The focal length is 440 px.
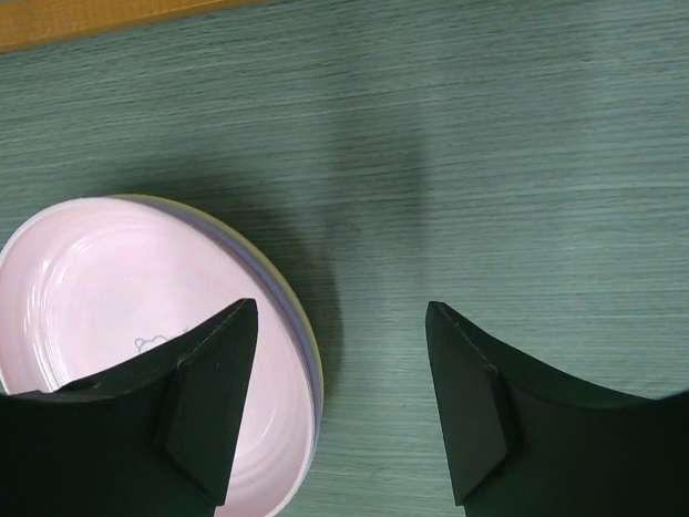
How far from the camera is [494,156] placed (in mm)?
202

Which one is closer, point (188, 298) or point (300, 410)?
point (300, 410)

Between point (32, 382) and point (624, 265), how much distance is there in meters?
0.334

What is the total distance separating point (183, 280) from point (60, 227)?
0.213ft

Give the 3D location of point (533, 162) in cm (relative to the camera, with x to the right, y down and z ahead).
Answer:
(8.8, -4.5, 20.0)

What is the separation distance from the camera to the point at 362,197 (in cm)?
22.0

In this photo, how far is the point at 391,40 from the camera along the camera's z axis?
0.650 ft

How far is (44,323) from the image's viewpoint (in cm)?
25.4

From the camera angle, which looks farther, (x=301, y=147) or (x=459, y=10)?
(x=301, y=147)

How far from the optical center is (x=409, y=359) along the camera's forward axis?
23.9cm

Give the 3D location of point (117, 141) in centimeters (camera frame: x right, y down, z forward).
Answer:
(-12.6, -6.5, 24.0)

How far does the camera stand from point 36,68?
238 mm

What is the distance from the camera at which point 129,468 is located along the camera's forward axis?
0.213 feet

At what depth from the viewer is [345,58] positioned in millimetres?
204

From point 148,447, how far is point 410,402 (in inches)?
7.70

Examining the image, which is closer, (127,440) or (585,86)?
(127,440)

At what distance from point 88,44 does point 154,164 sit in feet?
0.231
